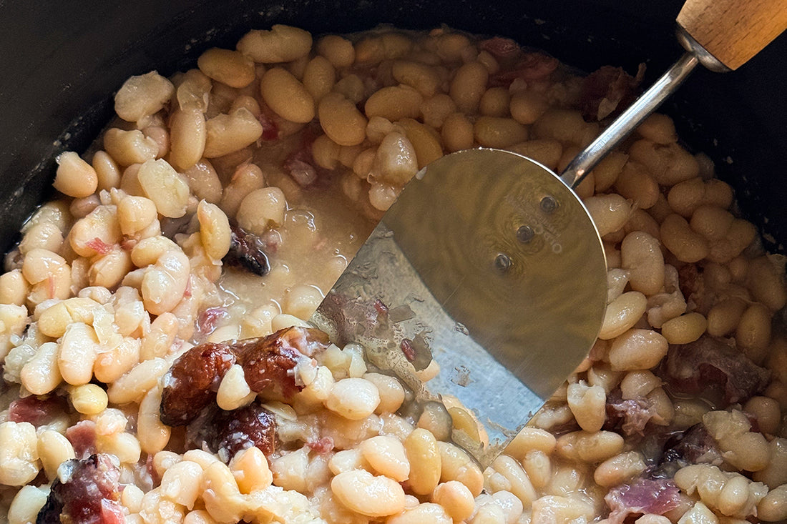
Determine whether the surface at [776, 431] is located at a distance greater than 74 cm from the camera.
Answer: no
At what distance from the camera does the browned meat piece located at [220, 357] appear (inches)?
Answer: Depth: 12.8 in.
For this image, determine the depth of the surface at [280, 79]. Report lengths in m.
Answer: Depth: 0.368 m.
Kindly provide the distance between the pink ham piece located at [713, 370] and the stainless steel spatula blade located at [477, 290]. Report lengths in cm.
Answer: ~7.6 cm
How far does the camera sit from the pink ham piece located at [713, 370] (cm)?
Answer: It's about 35.2 cm away.
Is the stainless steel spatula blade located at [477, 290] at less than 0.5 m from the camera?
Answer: yes
